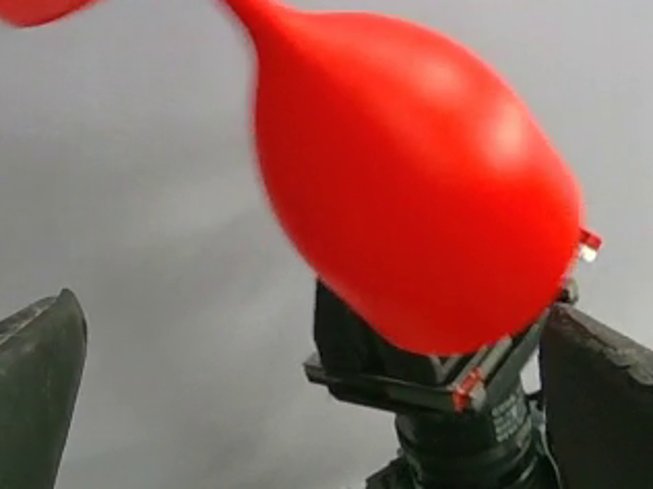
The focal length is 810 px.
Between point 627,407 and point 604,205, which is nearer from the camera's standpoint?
point 627,407

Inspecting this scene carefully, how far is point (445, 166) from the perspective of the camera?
201 millimetres

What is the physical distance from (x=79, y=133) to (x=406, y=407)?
14.95 inches

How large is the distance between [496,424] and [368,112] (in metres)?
0.183

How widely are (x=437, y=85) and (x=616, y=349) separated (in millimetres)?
103

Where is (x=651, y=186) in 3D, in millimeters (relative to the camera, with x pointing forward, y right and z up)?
(657, 264, 47)

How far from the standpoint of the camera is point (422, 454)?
0.344 meters

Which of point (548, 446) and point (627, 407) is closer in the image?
point (627, 407)

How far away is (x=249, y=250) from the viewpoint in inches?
25.67

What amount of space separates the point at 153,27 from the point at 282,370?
31.8cm

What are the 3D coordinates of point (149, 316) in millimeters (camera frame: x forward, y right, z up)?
(675, -147, -60)

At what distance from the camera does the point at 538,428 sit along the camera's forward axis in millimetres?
366

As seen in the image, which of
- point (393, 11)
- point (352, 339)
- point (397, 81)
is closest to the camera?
point (397, 81)

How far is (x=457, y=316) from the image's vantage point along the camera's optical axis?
231 millimetres

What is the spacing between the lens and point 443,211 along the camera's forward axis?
0.206m

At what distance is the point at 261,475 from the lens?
0.779 m

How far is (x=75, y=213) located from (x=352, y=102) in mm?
472

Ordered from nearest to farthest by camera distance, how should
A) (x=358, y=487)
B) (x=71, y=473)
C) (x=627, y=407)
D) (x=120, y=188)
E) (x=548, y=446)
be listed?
(x=627, y=407)
(x=548, y=446)
(x=120, y=188)
(x=71, y=473)
(x=358, y=487)

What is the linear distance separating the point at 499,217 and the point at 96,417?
1.933 ft

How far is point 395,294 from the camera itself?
225 mm

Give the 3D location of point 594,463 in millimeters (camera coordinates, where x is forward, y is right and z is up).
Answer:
(118, 39, -32)

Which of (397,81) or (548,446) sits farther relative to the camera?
(548,446)

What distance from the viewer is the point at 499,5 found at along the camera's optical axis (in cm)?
55.6
